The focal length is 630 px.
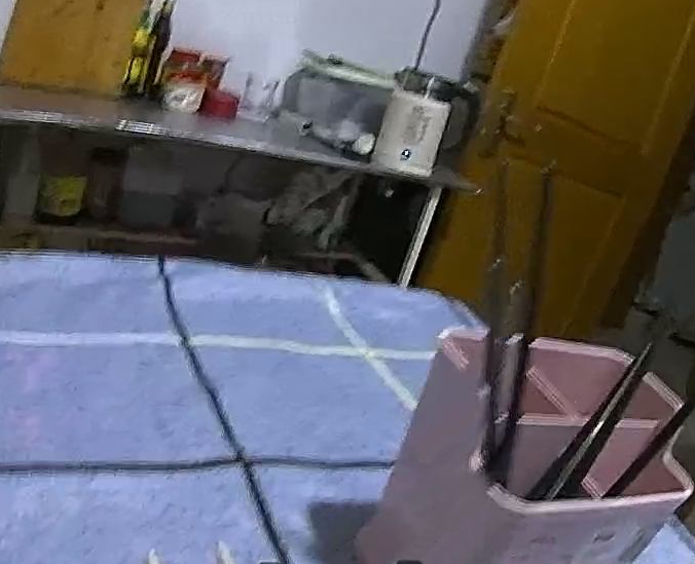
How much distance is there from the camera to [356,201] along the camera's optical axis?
186.9 centimetres

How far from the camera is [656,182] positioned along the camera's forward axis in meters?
1.961

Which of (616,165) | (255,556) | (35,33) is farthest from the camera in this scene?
(616,165)

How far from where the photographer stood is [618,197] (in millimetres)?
1919

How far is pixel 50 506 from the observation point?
0.293 metres

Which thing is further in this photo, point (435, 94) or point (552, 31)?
point (552, 31)

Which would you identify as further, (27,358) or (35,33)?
(35,33)

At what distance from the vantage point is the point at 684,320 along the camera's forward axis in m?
3.553

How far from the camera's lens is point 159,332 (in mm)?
495

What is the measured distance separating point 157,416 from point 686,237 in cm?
380.5

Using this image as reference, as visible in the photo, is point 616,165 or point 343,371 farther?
point 616,165

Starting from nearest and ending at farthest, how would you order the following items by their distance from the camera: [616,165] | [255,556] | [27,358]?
[255,556] → [27,358] → [616,165]

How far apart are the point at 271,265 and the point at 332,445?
3.795 feet

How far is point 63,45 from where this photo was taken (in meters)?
1.357

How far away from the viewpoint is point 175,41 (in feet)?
5.007

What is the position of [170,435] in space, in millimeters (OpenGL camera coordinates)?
(-111, -93, -375)

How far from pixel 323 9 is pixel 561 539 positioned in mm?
1646

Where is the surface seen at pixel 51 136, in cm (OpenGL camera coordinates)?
(-68.3, 37.3, -135.9)

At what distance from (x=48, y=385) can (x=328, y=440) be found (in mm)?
196

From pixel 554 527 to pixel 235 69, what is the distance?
1580 millimetres

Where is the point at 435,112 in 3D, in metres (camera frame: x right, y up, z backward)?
(0.197, 0.392, -1.403)

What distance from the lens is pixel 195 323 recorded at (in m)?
0.525

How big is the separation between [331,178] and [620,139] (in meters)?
0.910
